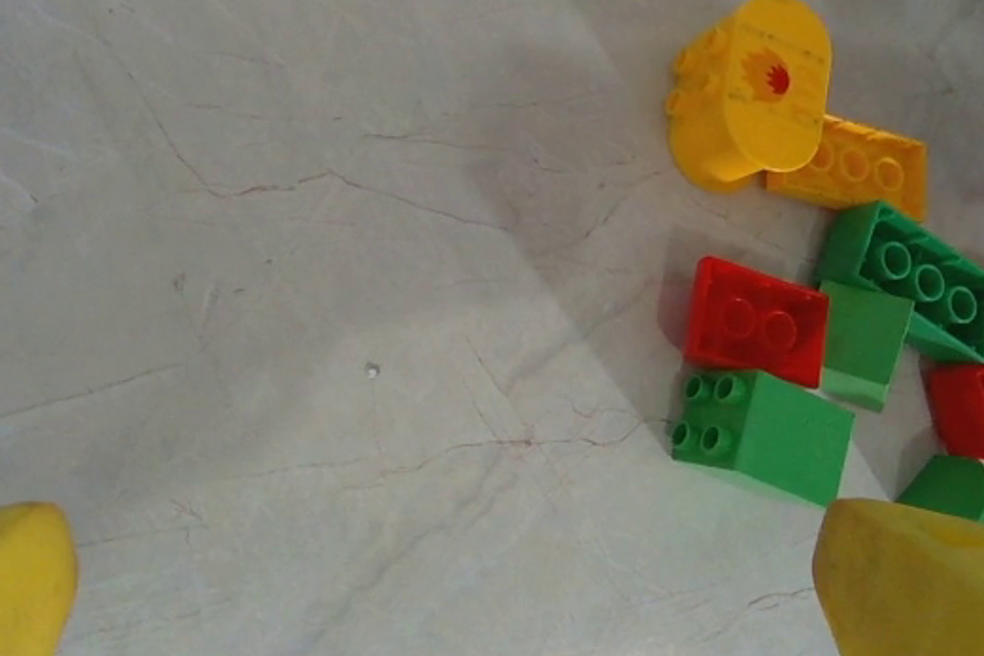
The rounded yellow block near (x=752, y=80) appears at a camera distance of 0.238 m.
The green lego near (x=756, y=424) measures 0.030 m across.
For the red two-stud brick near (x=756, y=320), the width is 0.031 m.
